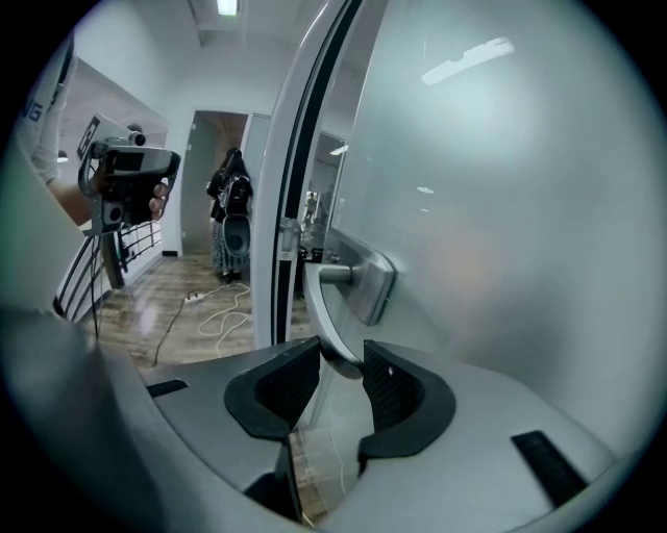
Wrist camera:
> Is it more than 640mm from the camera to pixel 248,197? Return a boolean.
True
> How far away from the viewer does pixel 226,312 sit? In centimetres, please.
124.6cm
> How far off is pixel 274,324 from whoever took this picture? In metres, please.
0.277m
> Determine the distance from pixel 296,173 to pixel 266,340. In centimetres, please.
30.4cm
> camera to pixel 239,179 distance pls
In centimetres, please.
104.1cm
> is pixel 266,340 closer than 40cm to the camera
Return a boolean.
True
